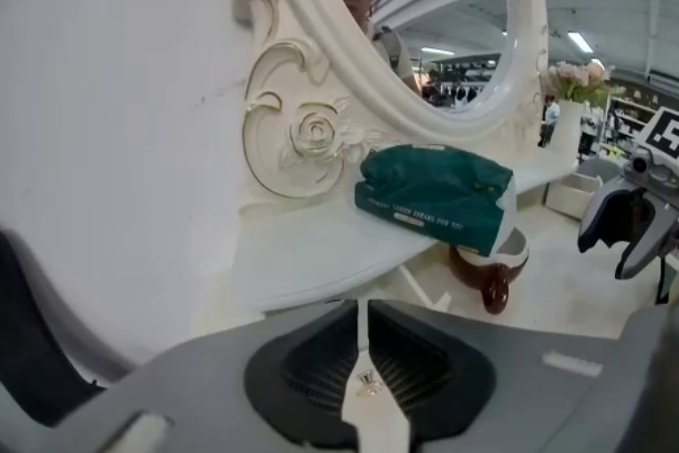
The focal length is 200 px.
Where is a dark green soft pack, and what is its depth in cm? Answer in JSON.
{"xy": [437, 193], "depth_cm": 16.9}
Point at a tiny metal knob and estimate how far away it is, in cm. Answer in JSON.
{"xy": [366, 380], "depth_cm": 12.7}
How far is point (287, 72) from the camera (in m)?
0.179
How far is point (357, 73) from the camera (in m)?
0.198
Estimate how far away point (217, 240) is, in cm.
26.0
